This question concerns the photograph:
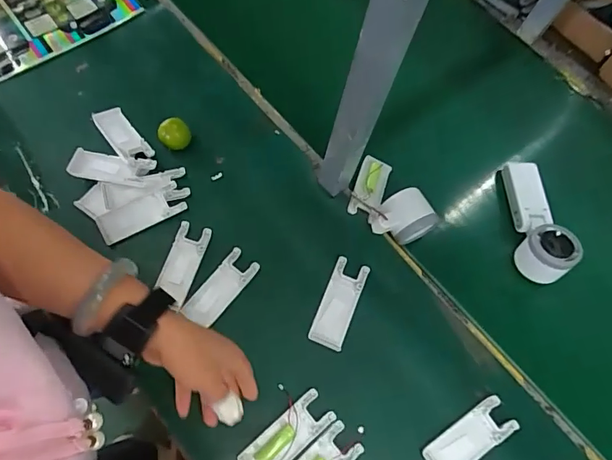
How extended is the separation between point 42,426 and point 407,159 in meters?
0.71

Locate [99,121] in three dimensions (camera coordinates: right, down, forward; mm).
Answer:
(-287, -150, 609)

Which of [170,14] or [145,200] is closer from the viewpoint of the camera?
[145,200]

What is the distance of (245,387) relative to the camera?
0.46 meters

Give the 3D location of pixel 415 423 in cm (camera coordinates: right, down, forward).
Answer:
(11.7, 20.9, 51.3)

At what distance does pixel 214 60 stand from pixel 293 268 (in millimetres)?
345

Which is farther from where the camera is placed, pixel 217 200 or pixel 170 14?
pixel 170 14

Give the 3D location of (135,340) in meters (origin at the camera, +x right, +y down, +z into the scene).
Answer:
(-0.143, 0.092, 0.374)

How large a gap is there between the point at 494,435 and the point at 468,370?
69 millimetres

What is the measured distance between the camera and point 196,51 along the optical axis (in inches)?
26.74

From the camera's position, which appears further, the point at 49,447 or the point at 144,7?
the point at 144,7

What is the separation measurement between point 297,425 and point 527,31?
0.66 meters

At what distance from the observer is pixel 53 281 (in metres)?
0.34

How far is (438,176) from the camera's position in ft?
2.87

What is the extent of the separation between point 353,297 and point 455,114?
0.38m

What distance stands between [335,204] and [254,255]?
12.6 cm

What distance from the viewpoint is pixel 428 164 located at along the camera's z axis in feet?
2.79

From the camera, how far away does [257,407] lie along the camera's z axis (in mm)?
502

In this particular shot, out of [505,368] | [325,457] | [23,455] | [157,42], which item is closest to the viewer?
[23,455]

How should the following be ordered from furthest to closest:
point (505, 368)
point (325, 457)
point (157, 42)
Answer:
point (157, 42), point (505, 368), point (325, 457)

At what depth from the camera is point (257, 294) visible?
0.54m

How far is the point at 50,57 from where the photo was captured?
65.9cm

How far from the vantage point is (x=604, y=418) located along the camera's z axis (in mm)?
663
